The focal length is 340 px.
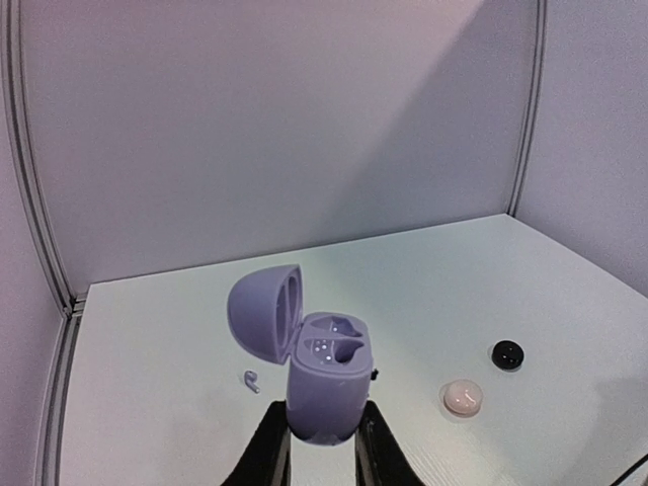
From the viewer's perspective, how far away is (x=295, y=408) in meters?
0.077

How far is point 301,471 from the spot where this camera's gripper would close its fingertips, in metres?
0.279

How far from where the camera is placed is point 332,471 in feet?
0.989

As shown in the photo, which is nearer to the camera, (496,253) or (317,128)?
(317,128)

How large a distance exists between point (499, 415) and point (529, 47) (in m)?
0.931

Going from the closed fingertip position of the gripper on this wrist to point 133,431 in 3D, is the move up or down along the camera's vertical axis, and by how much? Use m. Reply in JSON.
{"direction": "down", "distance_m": 0.170}

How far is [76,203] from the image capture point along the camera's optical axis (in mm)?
487

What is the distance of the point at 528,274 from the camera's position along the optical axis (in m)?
0.647

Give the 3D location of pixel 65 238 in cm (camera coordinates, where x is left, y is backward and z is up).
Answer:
(45.6, -49.9, 0.0)

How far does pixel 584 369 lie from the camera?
40.3cm

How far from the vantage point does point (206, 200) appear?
1.946ft

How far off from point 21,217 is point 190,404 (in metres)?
0.398

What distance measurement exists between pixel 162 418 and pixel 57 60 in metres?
0.537

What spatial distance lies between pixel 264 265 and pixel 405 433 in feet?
1.335

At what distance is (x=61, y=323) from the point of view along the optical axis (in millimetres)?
493

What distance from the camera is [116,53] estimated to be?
418 millimetres

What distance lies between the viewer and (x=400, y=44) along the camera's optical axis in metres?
0.610

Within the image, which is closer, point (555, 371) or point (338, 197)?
point (555, 371)

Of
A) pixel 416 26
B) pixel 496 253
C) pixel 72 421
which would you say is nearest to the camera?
pixel 72 421

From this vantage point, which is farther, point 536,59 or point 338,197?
point 536,59

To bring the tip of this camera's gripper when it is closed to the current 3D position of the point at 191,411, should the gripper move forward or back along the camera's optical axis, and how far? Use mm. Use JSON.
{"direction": "forward", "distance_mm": 262}

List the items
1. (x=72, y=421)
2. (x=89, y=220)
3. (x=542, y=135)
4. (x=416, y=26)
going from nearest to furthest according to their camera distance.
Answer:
1. (x=72, y=421)
2. (x=89, y=220)
3. (x=416, y=26)
4. (x=542, y=135)

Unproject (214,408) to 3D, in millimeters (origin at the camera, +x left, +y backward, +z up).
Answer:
(127, -362, -201)

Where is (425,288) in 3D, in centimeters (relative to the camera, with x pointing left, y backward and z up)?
(-18.9, -60.5, -9.0)

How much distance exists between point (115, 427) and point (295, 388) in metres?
0.384

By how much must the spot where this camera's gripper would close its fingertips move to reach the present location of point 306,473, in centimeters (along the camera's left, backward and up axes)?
(1.6, -20.5, -18.7)

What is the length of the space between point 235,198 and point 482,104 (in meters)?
0.641
